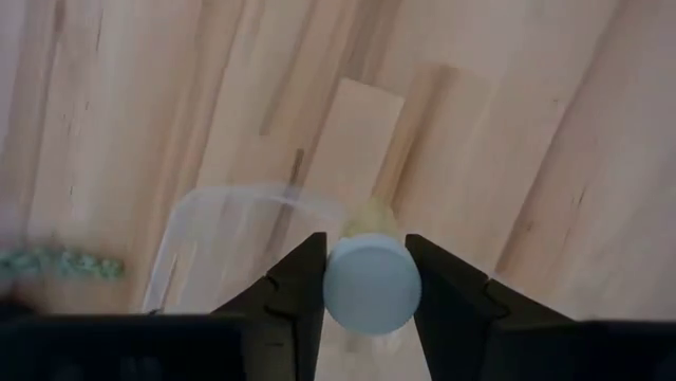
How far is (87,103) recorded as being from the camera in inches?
8.68

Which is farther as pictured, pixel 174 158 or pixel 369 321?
pixel 174 158

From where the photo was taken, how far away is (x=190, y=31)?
0.685ft

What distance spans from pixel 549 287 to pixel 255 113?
0.724ft

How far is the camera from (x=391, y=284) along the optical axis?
0.085 metres

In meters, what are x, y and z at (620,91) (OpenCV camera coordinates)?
(0.165, -0.060, 0.199)

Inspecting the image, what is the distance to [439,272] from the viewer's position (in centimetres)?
7.8

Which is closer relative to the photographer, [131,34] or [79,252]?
[131,34]

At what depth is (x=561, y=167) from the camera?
0.684 ft

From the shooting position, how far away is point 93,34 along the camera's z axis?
21.3cm

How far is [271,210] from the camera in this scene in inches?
8.84

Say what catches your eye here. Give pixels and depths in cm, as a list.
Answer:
- small white-capped bottle (370, 285): 8.5 cm

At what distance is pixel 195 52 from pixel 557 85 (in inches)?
8.64

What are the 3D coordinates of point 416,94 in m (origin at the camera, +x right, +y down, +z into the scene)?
(0.046, -0.060, 0.207)

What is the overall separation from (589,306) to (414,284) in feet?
0.676

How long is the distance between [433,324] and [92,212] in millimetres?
246

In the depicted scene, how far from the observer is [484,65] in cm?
20.1

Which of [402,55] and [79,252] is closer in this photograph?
[402,55]
